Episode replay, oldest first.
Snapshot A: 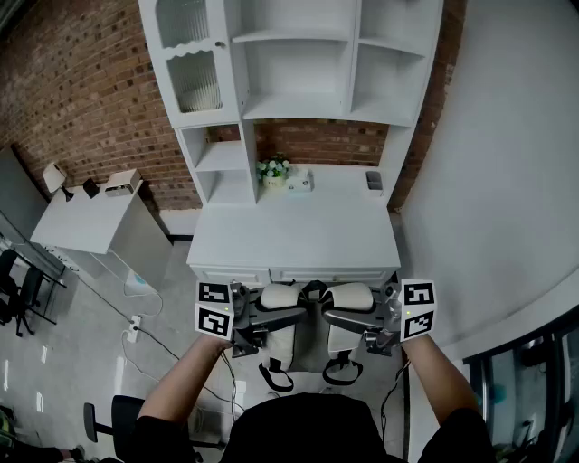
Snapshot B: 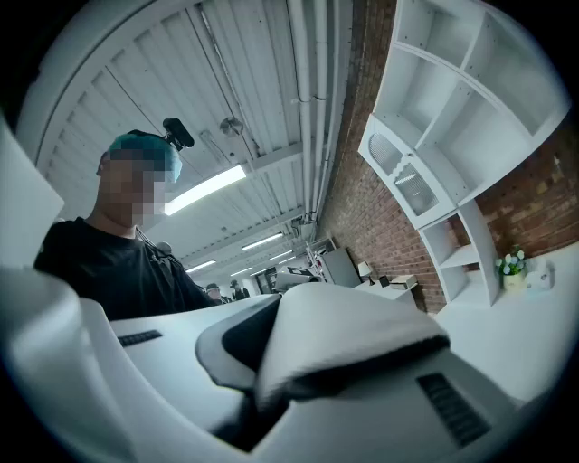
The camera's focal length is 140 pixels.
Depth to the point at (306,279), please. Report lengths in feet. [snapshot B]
About 0.9 ft
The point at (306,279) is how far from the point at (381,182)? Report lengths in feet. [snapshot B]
About 4.4 ft
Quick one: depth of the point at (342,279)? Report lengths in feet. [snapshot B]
About 7.8 ft
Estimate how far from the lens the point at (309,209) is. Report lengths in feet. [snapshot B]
About 9.9 ft
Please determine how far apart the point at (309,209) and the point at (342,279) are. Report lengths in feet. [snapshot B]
About 5.3 ft
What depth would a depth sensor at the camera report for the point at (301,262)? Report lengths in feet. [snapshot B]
About 14.0 ft
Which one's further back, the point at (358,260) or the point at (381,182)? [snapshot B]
The point at (358,260)
